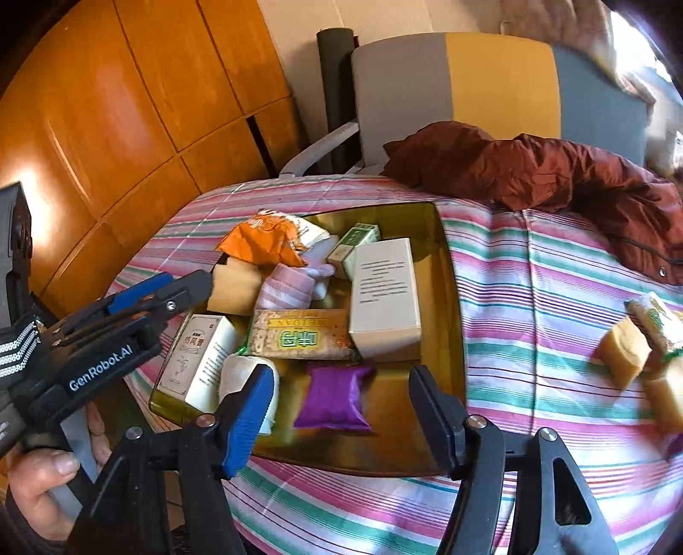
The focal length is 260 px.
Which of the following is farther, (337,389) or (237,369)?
(237,369)

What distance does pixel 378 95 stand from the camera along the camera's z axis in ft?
2.425

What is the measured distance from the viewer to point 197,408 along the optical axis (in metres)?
0.199

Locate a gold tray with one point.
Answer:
[448, 265]

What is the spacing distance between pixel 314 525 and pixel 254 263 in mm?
282

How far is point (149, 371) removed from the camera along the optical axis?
0.295 metres

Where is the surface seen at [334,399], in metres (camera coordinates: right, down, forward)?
(-0.004, 0.071, 0.178)

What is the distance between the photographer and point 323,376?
0.193m

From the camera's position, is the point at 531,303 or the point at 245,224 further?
the point at 245,224

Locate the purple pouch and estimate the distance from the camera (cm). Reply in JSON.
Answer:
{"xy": [335, 399], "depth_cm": 17.7}

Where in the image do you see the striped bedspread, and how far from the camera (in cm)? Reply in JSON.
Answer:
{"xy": [534, 299], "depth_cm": 21.7}

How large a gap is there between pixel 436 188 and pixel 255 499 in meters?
0.441

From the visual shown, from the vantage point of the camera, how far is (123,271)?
576 millimetres

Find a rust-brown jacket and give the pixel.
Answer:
[555,171]

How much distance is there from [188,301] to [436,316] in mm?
208

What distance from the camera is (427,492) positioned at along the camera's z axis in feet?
0.480

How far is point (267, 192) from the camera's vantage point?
0.551 m

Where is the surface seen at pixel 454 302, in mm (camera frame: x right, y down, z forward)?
(92, 2, 197)

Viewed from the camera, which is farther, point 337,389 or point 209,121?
point 209,121

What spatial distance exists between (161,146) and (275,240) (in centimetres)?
85.1

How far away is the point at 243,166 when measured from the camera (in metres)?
1.020

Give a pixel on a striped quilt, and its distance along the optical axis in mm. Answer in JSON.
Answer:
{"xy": [534, 273], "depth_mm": 235}
